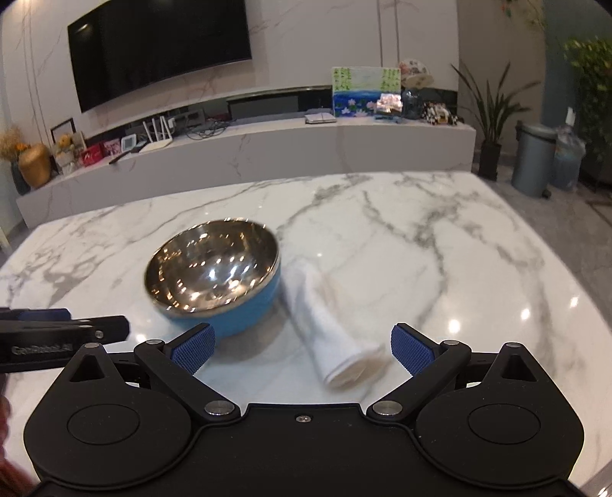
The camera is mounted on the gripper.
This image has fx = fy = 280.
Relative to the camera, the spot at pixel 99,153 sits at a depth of 1531 millimeters.
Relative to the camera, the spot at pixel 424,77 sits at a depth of 1194 millimeters.
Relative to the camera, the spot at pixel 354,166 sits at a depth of 1440 millimeters.
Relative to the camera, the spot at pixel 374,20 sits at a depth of 1139 millimeters.
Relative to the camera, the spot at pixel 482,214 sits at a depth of 397 millimeters.
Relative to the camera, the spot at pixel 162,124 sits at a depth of 1436 millimeters.
